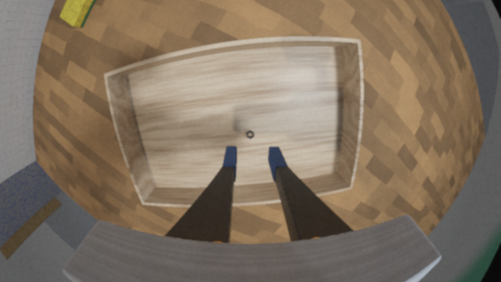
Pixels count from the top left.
Q: how far is the sponge off the gripper centerline, left or right?
[A] right by 259 millimetres [B] left by 259 millimetres
A: B
Q: To aim at the tray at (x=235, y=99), where should the TCP go, across and up or down?
[A] left by 17 millimetres, up by 32 millimetres [B] left by 17 millimetres, down by 32 millimetres
A: A
Q: Would you say the end effector should go up or down, in its camera view, to point directly at the sponge?
[A] down [B] up
A: B
Q: Need to align with point (x=245, y=68): what's my horizontal and vertical correction?
[A] left by 5 millimetres, up by 72 millimetres [B] left by 5 millimetres, down by 72 millimetres
A: A
Q: how much to nudge the hand left or right for point (x=384, y=161)
[A] left by 250 millimetres [B] right by 250 millimetres
A: B
Q: How far does the arm still need to advance before the fingertips are even with the nut?
[A] 140 millimetres [B] 81 millimetres
A: B
